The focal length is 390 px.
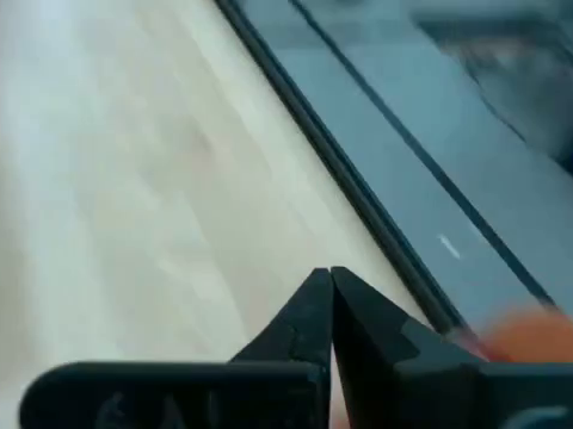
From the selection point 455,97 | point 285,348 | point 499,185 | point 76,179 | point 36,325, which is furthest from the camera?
point 455,97

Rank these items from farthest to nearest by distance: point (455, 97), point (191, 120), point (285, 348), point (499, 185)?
point (455, 97) → point (499, 185) → point (191, 120) → point (285, 348)

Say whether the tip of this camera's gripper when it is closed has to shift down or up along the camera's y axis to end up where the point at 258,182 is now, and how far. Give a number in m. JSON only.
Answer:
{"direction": "up", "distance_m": 0.050}

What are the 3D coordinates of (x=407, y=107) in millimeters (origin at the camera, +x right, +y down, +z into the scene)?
(667, -587, 2131)

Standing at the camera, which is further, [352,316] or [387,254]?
[387,254]

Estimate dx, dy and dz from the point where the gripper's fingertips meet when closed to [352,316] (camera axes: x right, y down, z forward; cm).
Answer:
(0.2, 0.1, -3.1)

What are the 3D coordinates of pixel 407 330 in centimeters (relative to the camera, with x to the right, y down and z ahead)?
(2.1, 2.1, 6.8)

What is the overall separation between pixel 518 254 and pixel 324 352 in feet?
6.314

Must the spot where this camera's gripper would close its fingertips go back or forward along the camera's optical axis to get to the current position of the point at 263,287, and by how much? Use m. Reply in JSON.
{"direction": "forward", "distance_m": 0.217}

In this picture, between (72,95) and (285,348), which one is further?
(72,95)

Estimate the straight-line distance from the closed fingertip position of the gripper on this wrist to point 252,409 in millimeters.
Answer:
74

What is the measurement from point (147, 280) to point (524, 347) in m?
0.275

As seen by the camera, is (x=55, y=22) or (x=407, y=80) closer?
(x=55, y=22)

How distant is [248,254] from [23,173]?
205 millimetres

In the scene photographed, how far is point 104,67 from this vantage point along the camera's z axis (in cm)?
42.2

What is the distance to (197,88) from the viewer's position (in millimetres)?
439

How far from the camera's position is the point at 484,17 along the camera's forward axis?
109.30 inches

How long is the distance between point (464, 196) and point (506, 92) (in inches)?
39.34

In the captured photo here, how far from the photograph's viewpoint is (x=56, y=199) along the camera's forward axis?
32.7 centimetres

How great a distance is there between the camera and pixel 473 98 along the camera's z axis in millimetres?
2299

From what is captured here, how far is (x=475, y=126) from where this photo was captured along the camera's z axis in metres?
2.147

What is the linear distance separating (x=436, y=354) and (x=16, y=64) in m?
0.480

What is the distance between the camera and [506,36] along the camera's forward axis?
269.6 cm

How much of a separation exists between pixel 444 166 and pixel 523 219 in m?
0.440

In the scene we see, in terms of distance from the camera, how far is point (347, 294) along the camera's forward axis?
8.6 centimetres

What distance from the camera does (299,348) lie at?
0.062 meters

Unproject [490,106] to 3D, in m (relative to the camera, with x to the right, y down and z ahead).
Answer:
(1.199, -0.635, 2.266)
